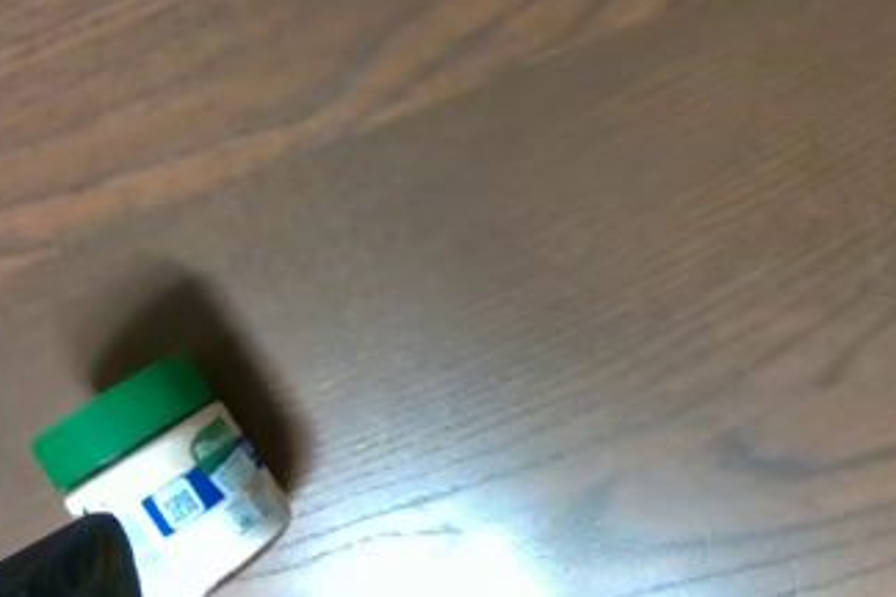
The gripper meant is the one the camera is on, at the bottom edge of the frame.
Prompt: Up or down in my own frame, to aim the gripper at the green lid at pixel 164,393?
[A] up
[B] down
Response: [B]

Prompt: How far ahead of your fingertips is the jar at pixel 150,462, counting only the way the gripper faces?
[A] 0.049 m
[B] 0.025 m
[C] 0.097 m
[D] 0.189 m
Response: [D]

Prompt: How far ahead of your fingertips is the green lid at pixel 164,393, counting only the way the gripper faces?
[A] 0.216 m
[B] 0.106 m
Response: [A]

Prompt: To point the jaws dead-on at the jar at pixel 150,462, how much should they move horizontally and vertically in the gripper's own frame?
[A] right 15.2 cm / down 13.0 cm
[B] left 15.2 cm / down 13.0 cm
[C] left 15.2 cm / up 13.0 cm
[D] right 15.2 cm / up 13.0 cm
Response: [B]

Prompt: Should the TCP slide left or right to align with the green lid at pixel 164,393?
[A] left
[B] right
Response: [A]

